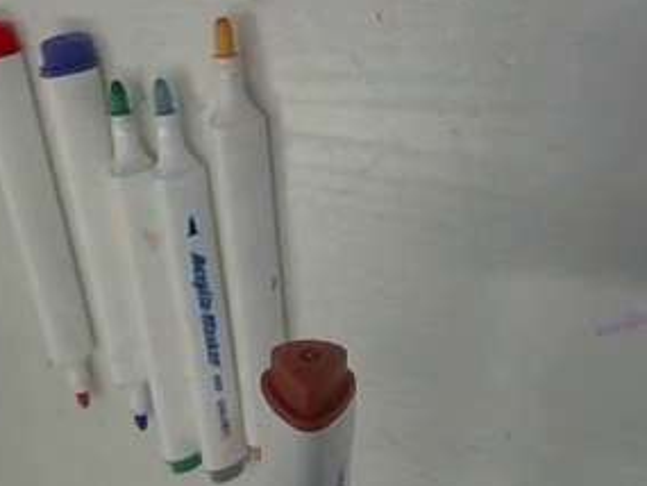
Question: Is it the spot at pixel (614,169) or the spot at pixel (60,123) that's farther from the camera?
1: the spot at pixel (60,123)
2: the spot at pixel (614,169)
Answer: 1

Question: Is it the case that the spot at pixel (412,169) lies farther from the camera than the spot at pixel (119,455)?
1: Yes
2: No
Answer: 2

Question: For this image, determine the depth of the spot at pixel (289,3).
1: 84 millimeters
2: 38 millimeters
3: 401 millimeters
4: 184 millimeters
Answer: 4

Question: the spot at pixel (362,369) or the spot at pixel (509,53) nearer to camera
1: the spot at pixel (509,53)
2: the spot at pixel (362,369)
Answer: 1

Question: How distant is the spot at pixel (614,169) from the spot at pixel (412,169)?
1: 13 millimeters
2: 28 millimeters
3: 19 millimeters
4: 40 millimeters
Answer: 4

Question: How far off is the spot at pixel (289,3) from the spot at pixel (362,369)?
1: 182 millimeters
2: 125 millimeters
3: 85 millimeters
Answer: 3

